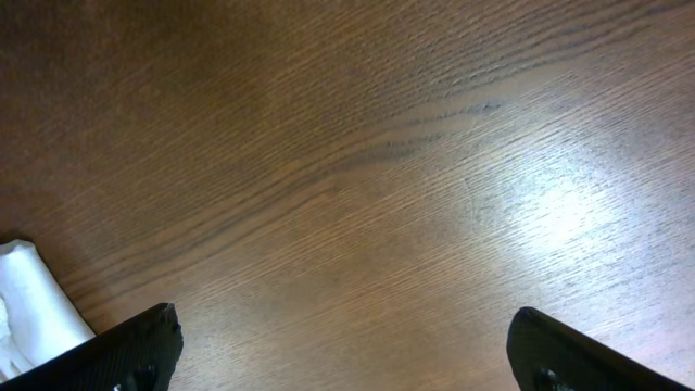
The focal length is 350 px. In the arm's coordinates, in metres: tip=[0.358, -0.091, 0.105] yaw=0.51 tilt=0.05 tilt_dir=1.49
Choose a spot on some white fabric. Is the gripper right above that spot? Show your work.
White fabric: pixel (49, 329)
Spot straight below the gripper: (340, 179)
Gap right in the picture ≈ -0.201 m
Gap up in the picture ≈ -0.111 m
Picture right, in the arm's axes = (cos(yaw), sin(yaw)) = (cos(0.51), sin(0.51)) = (0.873, 0.488)
Picture up, in the arm's axes = (-sin(yaw), cos(yaw)) = (-0.488, 0.873)
Move = gap right × picture right + gap up × picture up = -0.201 × (0.873, 0.488) + (-0.111) × (-0.488, 0.873) = (-0.121, -0.195) m
Goal = tip + move = (0.358, -0.091) + (-0.121, -0.195) = (0.237, -0.286) m
Length of the move = √((-0.121)² + (-0.195)²) = 0.229 m
Lined up (within 0.02 m)? 0.229 ≥ 0.02, so no
